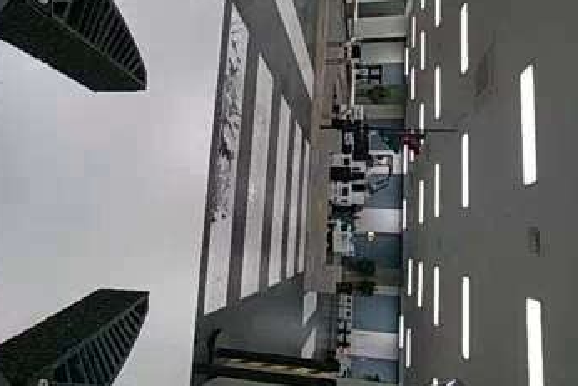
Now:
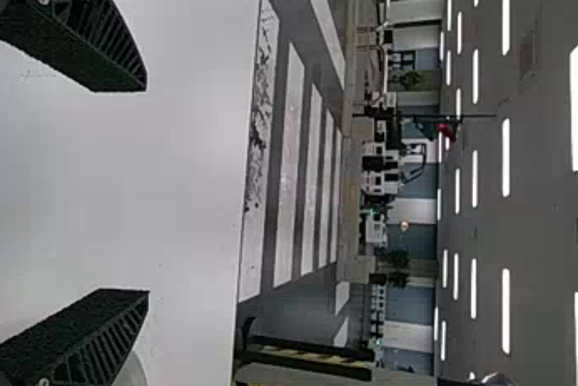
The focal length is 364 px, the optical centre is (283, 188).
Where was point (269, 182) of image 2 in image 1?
[237, 193]
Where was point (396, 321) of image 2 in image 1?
[363, 330]
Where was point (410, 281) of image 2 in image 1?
[376, 290]
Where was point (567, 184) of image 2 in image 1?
[520, 196]
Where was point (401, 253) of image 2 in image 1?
[368, 262]
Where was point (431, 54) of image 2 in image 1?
[397, 69]
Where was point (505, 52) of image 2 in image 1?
[463, 70]
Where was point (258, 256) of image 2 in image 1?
[224, 267]
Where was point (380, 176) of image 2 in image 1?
[347, 186]
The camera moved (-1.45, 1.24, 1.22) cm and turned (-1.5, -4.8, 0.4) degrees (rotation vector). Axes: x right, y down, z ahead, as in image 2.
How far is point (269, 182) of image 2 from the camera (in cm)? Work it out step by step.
In image 1: (237, 193)
Lens distortion: small
Without the rotation = (237, 193) rotated by (1.5, 4.8, -0.4) degrees = (268, 184)
Shift in y = 184 − 182 = 2 px, too small to triangulate
Estimated depth ≈ 296.6 cm
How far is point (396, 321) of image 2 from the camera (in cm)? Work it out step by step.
In image 1: (363, 330)
Lens distortion: small
Without the rotation = (363, 330) rotated by (1.5, 4.8, -0.4) degrees = (396, 321)
Shift in x = 396 − 396 = 0 px, too small to triangulate
Estimated depth ≈ 1364.8 cm
